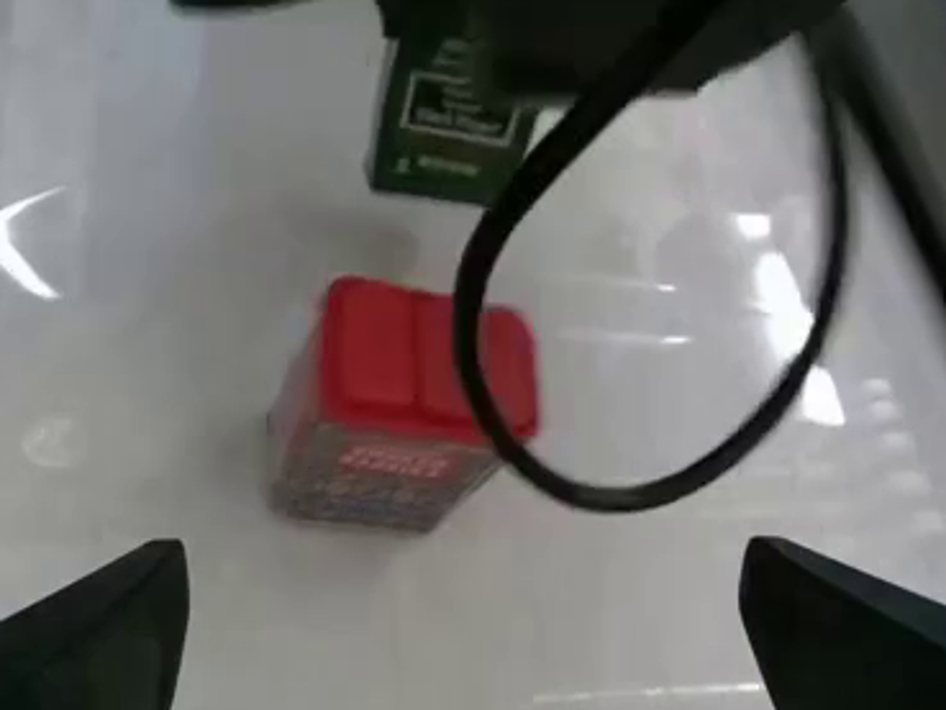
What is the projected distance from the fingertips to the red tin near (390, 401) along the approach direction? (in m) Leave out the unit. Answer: 0.119
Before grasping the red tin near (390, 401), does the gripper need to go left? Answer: yes
